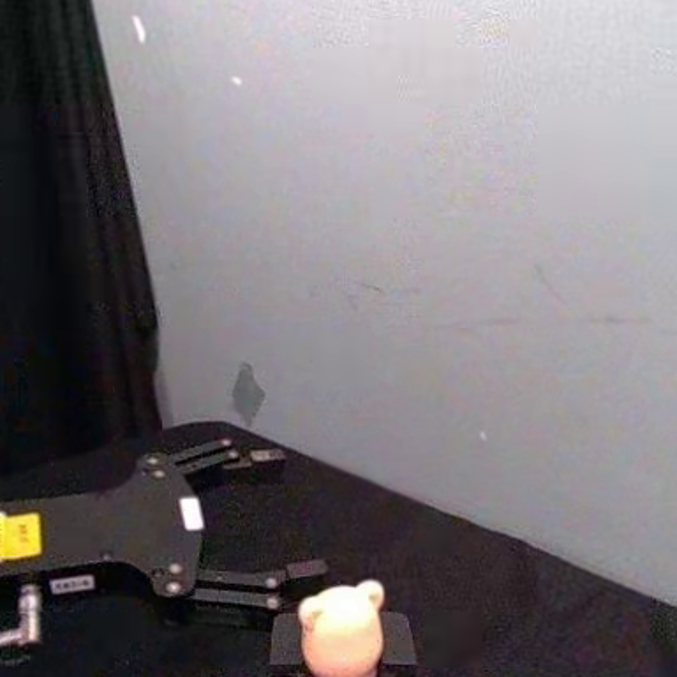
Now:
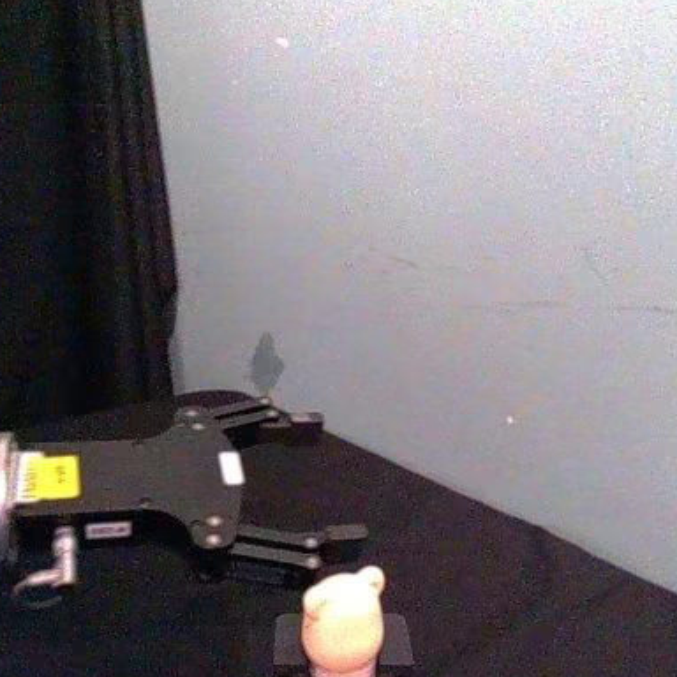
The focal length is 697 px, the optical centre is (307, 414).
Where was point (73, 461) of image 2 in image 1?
[35, 518]
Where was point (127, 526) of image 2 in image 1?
[91, 579]
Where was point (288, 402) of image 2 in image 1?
[269, 429]
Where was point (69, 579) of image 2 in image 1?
[34, 637]
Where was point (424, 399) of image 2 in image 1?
[399, 419]
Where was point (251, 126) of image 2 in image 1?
[213, 162]
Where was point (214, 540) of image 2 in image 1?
[174, 588]
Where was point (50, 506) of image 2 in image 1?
[13, 566]
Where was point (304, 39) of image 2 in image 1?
[256, 76]
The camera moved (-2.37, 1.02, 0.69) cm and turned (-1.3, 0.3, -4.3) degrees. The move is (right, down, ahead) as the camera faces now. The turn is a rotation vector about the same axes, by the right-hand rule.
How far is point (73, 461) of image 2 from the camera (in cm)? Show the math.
Match in image 1: (35, 518)
Lens distortion: small
With the camera's turn undone = (35, 518) rotated by (1.3, -0.3, 4.3) degrees = (25, 481)
Parallax in x = 25 - 73 = -48 px
Pixels from centre = 25 - 307 = -282 px
Depth = (focal length × move right - pixels from centre × move ahead) / parallax = (697 × (-2.37) - (-282) × 0.69) / (-48) = (-1651.89 - (-194.58)) / (-48) = -1457.31 / (-48) = 30.4 cm
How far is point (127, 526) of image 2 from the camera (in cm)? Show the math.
Match in image 1: (91, 579)
Lens distortion: small
With the camera's turn undone = (91, 579) rotated by (1.3, -0.3, 4.3) degrees = (77, 546)
Parallax in x = 77 - 127 = -50 px
Pixels from centre = 77 - 307 = -230 px
Depth = (focal length × move right - pixels from centre × move ahead) / parallax = (697 × (-2.37) - (-230) × 0.69) / (-50) = (-1651.89 - (-158.7)) / (-50) = -1493.19 / (-50) = 29.9 cm
